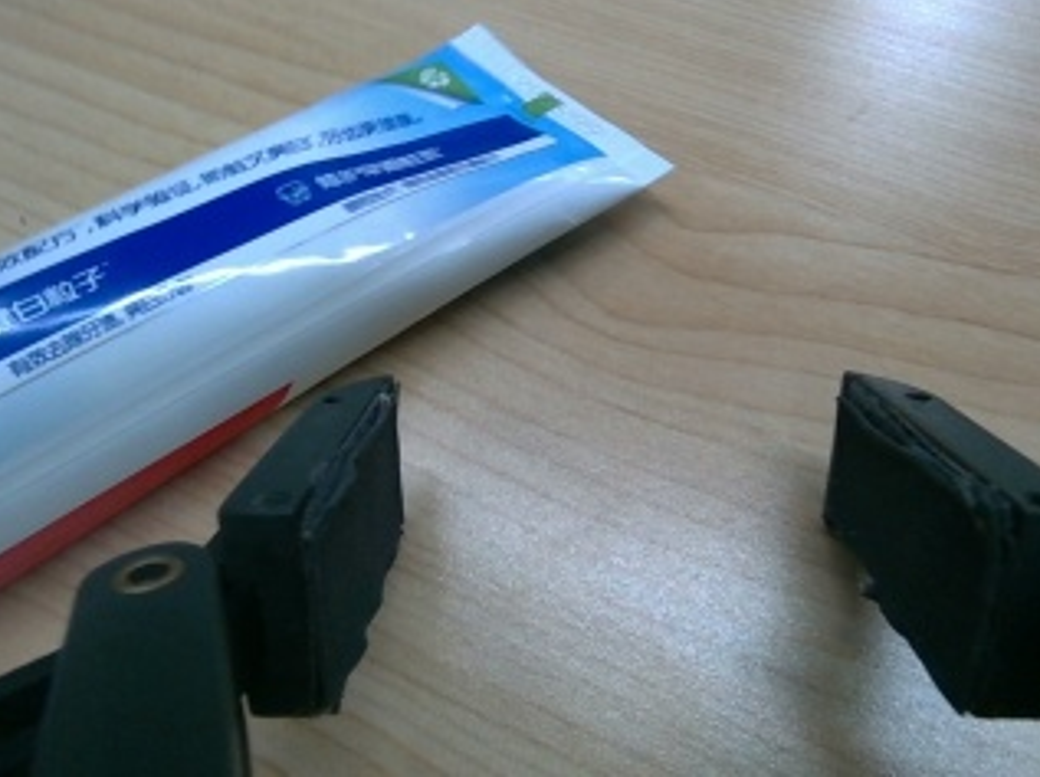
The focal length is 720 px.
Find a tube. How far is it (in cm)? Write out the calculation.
Position in the image: (188, 299)
Endpoints: (124, 194), (263, 417)
Span in pixels = √((263 − 124)² + (417 − 194)²) = 263 px
Real span ≈ 3.8 cm
Distance from the camera = focal length × real span / span in pixels = 720 × 3.8 / 263 = 10.4 cm
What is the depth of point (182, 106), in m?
0.159
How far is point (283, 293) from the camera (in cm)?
10.3
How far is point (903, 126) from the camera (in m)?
0.149
